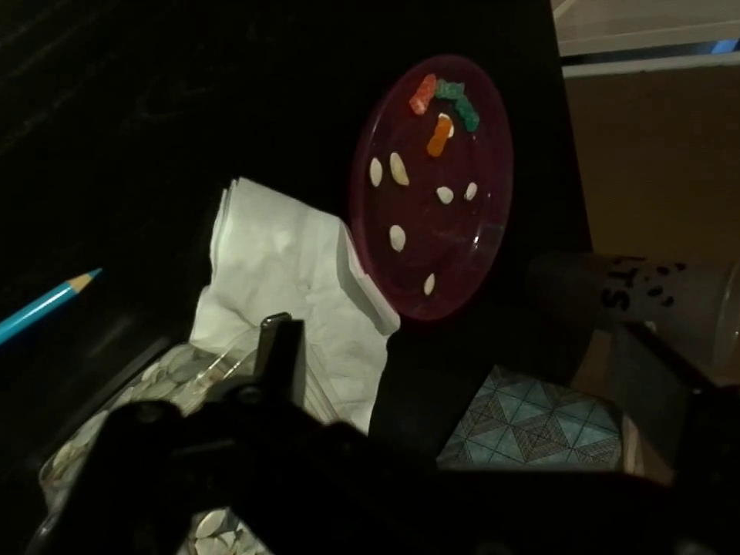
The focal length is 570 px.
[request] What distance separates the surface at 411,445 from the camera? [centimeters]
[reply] 47 centimeters
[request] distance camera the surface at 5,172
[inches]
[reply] 8 inches
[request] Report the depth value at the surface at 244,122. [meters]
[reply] 0.29 meters
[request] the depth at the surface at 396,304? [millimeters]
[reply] 387 millimeters
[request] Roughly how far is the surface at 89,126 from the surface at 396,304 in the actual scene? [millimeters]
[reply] 220 millimeters
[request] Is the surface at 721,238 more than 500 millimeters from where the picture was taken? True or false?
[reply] True
